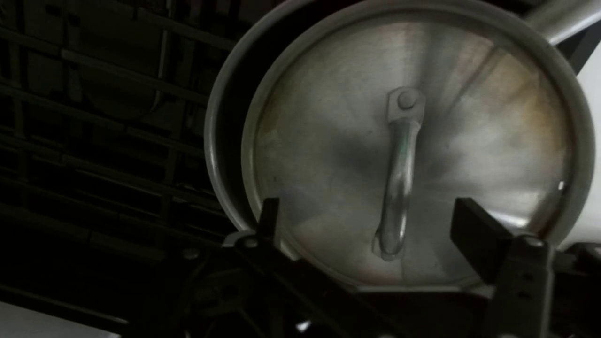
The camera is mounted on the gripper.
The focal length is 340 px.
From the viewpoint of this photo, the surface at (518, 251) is 111 millimeters away.
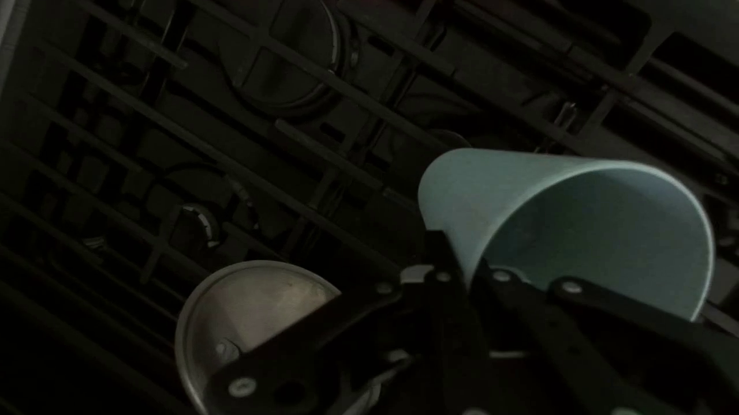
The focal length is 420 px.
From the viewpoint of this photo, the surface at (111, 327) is 438 millimeters away.
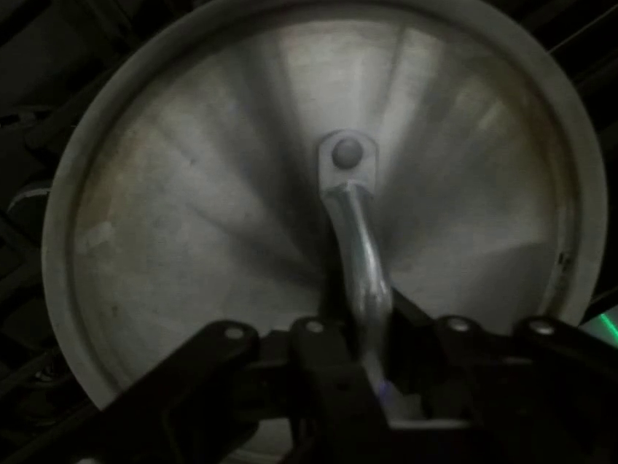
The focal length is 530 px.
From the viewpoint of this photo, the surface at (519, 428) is 89 millimeters away.
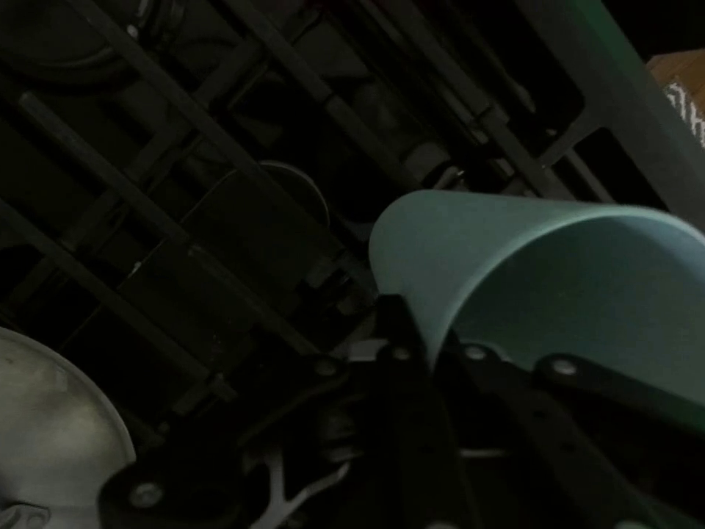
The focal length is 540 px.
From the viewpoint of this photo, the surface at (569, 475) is 83 millimeters away.
